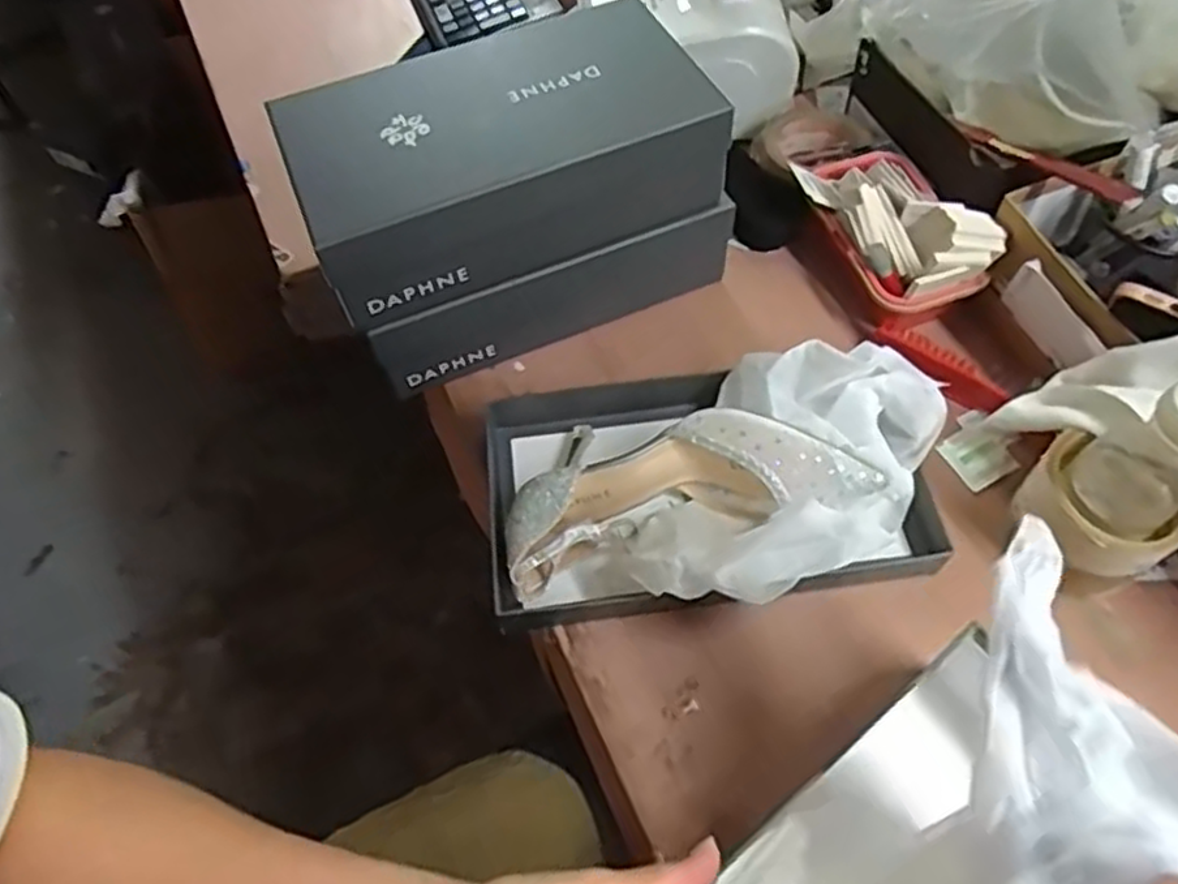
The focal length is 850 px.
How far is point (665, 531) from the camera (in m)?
0.509
